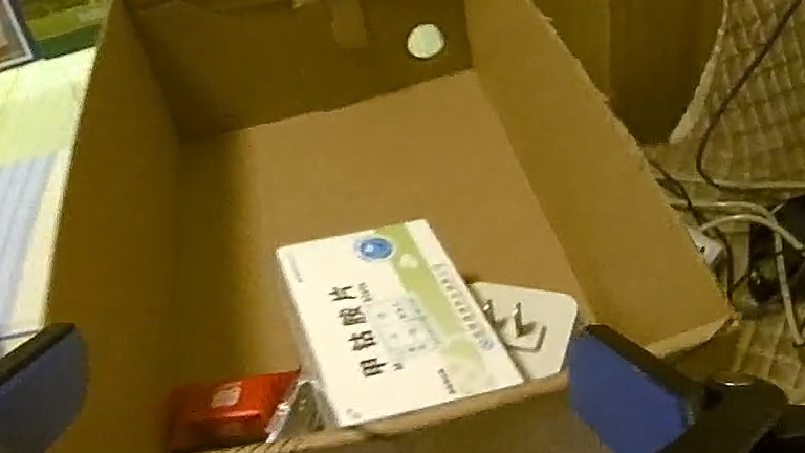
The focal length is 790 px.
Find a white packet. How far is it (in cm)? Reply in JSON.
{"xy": [400, 322], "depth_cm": 31.5}
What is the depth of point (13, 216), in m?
0.528
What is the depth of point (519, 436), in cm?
21.2
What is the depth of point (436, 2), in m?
0.500
